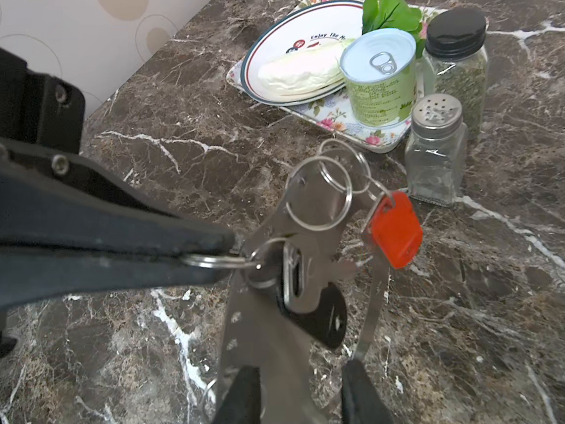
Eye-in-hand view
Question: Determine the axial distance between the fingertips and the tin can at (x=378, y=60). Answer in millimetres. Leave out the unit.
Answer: 285

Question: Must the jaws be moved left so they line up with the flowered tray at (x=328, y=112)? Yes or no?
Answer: no

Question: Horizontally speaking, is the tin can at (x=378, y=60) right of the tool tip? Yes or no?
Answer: yes

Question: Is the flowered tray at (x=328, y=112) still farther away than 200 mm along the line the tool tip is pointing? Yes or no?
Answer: yes

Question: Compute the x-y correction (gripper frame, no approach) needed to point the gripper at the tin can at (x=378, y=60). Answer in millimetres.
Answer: 81 right, then 48 up

